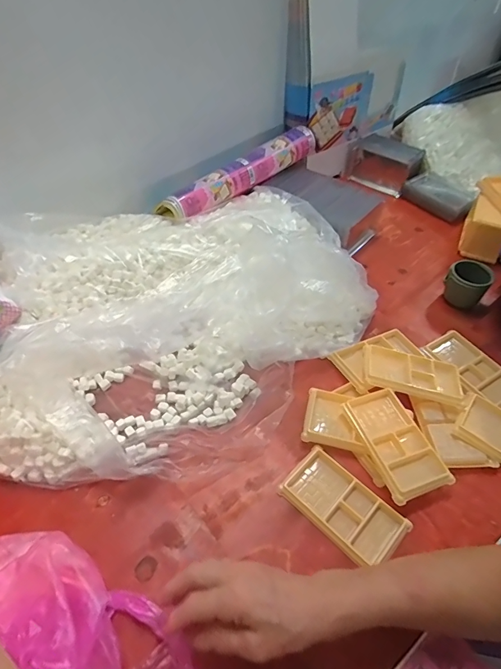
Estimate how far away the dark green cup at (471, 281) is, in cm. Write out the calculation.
Opposite edges: (443, 280), (494, 280)
Physical span ~ 8.7 cm
Apparent span = 494 - 443 = 51 px
Focal length ~ 410 px
Distance = focal length * physical span / apparent span = 410 * 8.7 / 51 = 69.9 cm
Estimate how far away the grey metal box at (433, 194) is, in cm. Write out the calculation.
Opposite edges: (405, 182), (469, 211)
Physical span ~ 15.7 cm
Apparent span = sqrt((469 - 405)**2 + (211 - 182)**2) = 70 px
Distance = focal length * physical span / apparent span = 410 * 15.7 / 70 = 92.0 cm
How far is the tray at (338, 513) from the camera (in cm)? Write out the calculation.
Opposite edges: (294, 468), (394, 552)
Physical span ~ 15.2 cm
Apparent span = sqrt((394 - 294)**2 + (552 - 468)**2) = 131 px
Distance = focal length * physical span / apparent span = 410 * 15.2 / 131 = 47.6 cm
